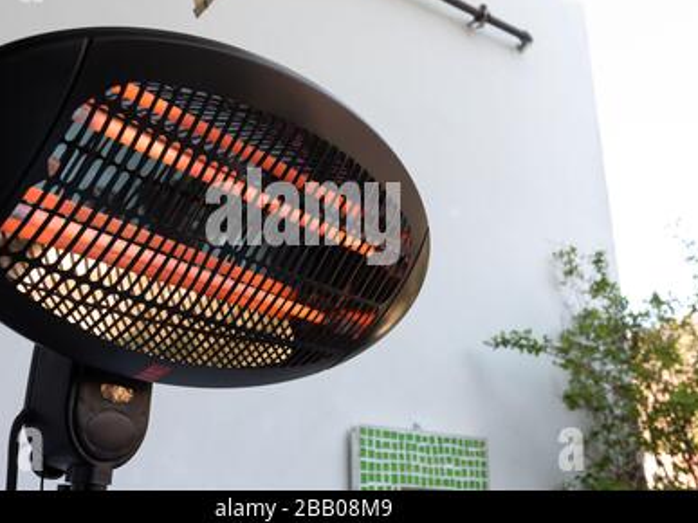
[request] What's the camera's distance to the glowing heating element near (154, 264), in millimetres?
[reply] approx. 981 millimetres
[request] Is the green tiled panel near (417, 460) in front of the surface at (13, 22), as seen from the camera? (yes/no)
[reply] no
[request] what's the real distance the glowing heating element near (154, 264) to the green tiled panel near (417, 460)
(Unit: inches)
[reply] approx. 104.9 inches
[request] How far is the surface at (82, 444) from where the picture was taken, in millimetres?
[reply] approx. 1093 millimetres
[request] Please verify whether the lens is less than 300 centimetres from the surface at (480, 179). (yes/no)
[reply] no
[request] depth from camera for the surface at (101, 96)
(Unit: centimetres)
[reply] approx. 89.9 centimetres
